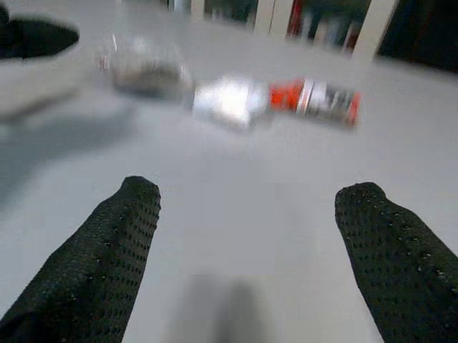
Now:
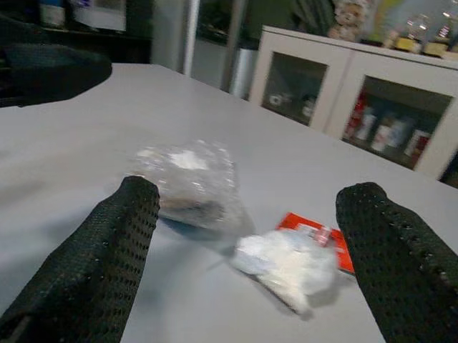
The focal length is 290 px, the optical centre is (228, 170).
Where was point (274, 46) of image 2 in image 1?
out of view
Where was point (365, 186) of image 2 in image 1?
on the gripper
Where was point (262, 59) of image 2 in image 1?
out of view
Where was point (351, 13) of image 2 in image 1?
out of view
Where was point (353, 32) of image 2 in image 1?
out of view
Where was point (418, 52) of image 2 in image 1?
out of view
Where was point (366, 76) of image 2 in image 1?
out of view
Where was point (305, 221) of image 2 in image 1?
hidden
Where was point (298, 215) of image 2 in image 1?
hidden
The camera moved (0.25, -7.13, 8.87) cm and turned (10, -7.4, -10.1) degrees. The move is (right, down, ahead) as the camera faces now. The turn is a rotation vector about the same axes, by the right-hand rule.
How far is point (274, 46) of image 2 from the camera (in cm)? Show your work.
In image 1: out of view, so can't triangulate
Depth ≈ 101.6 cm
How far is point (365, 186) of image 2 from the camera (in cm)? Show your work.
In image 1: it moves with the camera, so can't triangulate
Depth ≈ 8.7 cm
